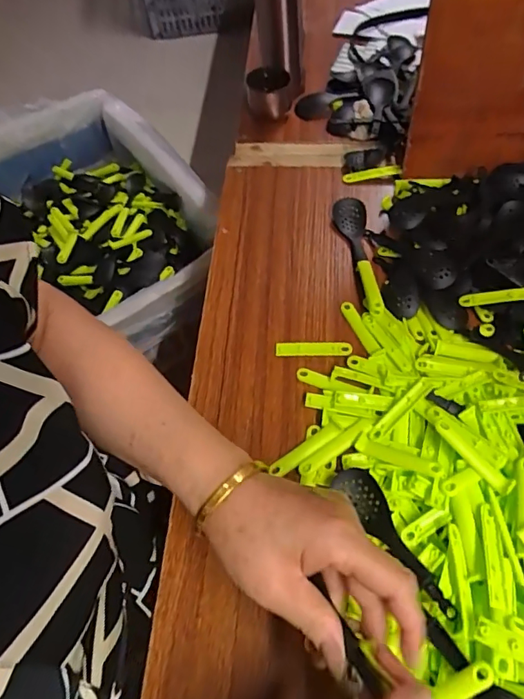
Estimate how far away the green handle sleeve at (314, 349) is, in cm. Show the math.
Edges: (275, 349), (352, 349)
True span ≈ 7.9 cm
Span in pixels = 352 − 275 = 77 px
Focal length ≈ 480 px
Distance from the camera = focal length × true span ÷ span in pixels = 480 × 7.9 ÷ 77 = 49.2 cm
